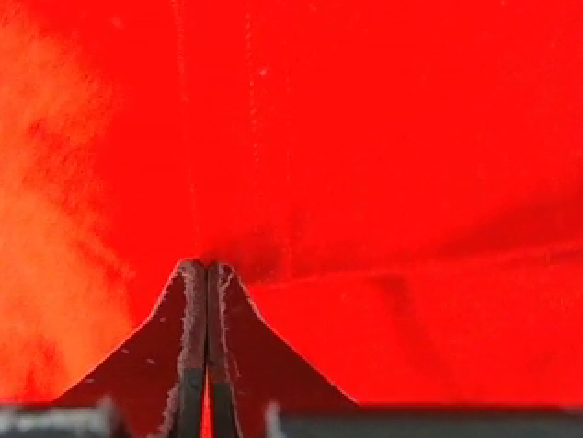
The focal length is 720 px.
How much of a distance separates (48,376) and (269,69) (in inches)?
3.60

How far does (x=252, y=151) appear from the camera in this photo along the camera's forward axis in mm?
148

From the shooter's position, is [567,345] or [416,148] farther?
[567,345]

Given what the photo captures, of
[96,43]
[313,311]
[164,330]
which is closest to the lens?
[164,330]

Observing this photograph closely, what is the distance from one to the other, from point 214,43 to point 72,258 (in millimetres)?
58

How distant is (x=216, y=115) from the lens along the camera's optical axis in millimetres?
145

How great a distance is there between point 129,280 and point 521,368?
0.092 metres

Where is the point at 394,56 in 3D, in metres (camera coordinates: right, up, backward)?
(0.020, 0.032, -0.141)

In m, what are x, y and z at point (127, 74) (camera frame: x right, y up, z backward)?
(-0.033, 0.029, -0.140)

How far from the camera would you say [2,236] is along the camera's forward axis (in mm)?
155

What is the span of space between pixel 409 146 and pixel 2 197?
87 mm

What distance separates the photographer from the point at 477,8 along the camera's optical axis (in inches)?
5.46

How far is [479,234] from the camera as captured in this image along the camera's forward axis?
0.160 metres

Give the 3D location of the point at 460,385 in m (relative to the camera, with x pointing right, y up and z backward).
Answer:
(0.039, -0.038, -0.174)

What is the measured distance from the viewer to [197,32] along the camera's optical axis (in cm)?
13.8

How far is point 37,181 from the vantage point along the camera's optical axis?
0.486 feet

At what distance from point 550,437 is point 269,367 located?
0.060 m

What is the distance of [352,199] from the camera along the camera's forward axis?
0.499 ft

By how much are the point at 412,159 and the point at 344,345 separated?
0.047m

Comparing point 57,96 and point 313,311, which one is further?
point 313,311

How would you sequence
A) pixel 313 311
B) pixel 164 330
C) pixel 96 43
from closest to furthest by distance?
pixel 164 330 → pixel 96 43 → pixel 313 311

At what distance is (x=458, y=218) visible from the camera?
0.514 feet

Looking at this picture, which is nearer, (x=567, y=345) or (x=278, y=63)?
(x=278, y=63)
